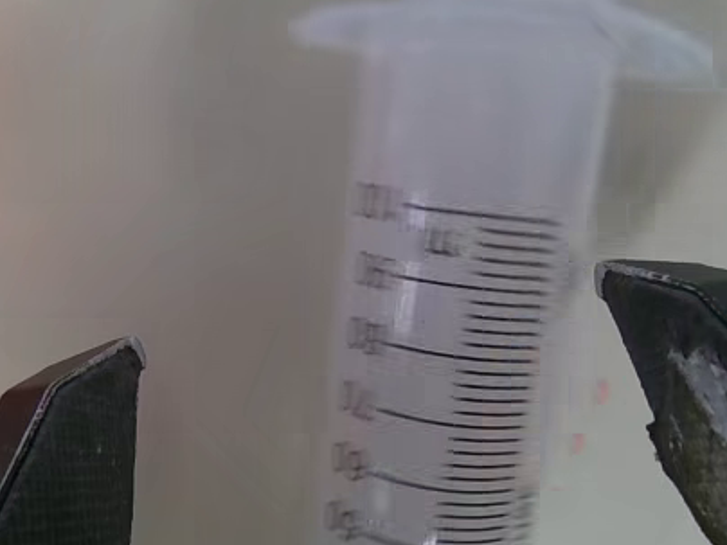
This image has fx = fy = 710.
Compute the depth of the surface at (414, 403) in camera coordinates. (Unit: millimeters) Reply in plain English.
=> The distance between the lens and the surface at (414, 403) is 92 millimeters.
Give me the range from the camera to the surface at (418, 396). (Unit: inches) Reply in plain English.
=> From the lens, the surface at (418, 396) is about 3.6 inches away.
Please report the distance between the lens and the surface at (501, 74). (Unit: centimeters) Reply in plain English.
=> The depth of the surface at (501, 74) is 8.8 centimeters.
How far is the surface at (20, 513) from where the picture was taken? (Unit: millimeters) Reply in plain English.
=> Looking through the camera, the surface at (20, 513) is about 63 millimeters away.
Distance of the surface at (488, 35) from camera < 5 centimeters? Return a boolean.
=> false
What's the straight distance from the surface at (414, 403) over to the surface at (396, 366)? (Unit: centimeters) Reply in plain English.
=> Measured in 3D, the distance from the surface at (414, 403) to the surface at (396, 366) is 0.5 centimeters.
